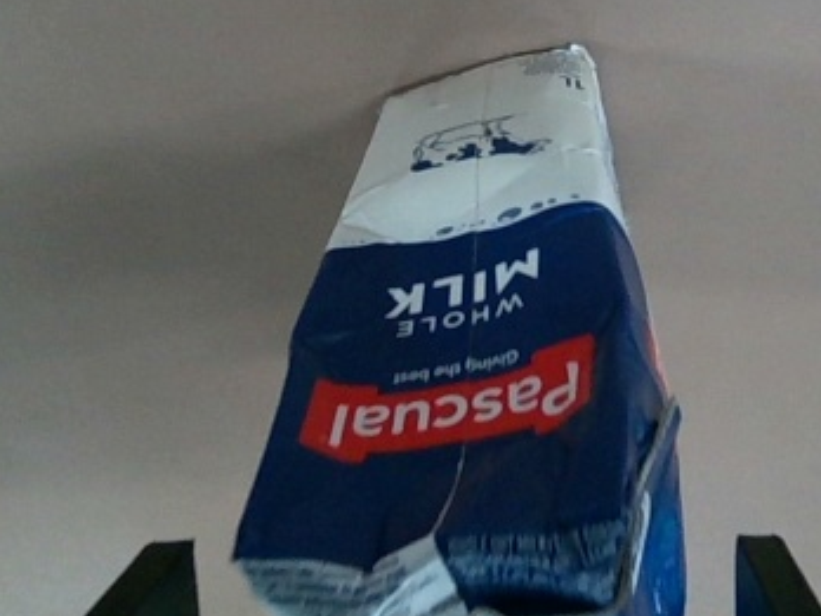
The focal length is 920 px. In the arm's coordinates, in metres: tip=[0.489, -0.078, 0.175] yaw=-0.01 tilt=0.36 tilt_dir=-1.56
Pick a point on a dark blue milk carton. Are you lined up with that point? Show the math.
Dark blue milk carton: at (461, 534)
Spot straight below the gripper: (466, 553)
Gap right in the picture ≈ 0.001 m
Gap up in the picture ≈ 0.021 m
Picture right, in the arm's axes = (cos(yaw), sin(yaw)) = (cos(-0.01), sin(-0.01)) = (1.000, -0.010)
Picture up, in the arm's axes = (-sin(yaw), cos(yaw)) = (0.010, 1.000)
Move = gap right * picture right + gap up * picture up = 0.001 * (1.000, -0.010) + 0.021 * (0.010, 1.000) = (0.001, 0.021) m
Goal = tip + move = (0.489, -0.078) + (0.001, 0.021) = (0.490, -0.057) m
Length of the move = sqrt(0.001^2 + 0.021^2) = 0.021 m
Lined up (within 0.02 m)? 0.021 >= 0.02, so no
